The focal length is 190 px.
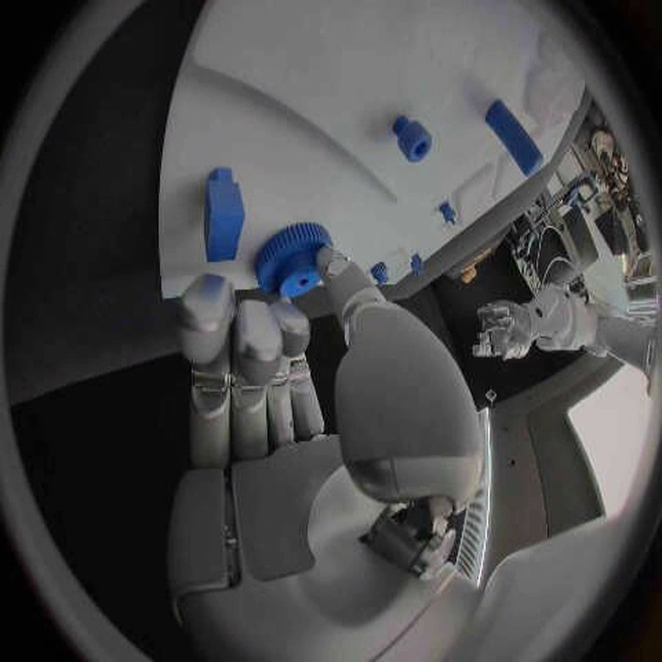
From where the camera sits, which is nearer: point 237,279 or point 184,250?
point 184,250

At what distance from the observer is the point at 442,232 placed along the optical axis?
23.2 centimetres

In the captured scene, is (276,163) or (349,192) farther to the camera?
(349,192)

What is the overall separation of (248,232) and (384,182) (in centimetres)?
9.0

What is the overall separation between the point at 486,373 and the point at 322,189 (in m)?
3.141

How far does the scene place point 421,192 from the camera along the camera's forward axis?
0.425 ft

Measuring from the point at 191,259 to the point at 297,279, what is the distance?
69 millimetres

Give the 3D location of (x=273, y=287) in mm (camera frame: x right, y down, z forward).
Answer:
(-39, -26, 134)

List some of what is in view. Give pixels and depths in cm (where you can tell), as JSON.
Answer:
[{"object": "gear", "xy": [291, 257], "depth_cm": 11.7}, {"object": "small blue peg", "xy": [411, 138], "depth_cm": 5.4}, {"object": "longer blue bar", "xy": [512, 135]}, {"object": "blue block", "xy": [224, 213], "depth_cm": 5.1}]

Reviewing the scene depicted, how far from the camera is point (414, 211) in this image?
0.506 feet

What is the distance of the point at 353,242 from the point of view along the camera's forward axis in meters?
0.160

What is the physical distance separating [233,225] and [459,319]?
10.204 feet

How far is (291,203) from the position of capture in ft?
0.307

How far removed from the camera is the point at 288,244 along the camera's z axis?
108 millimetres

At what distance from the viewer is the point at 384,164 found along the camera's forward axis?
87 millimetres

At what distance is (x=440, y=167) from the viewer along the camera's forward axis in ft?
0.348

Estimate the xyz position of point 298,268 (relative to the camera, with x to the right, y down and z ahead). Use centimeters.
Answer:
(-1.8, -3.2, 11.7)

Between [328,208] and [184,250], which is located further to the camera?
[328,208]
